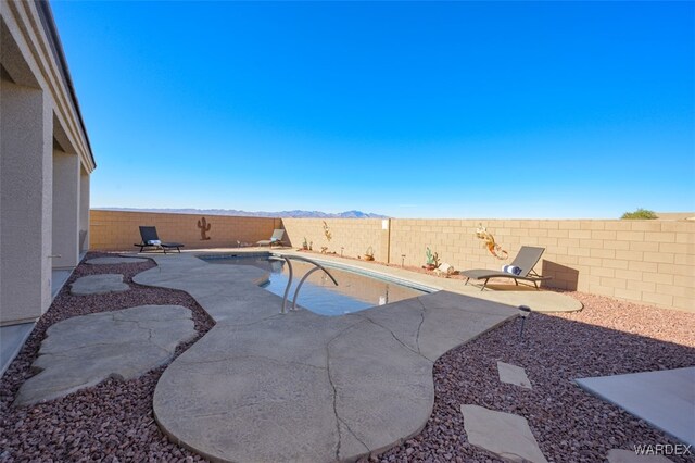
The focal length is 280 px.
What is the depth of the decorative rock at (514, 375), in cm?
266.8
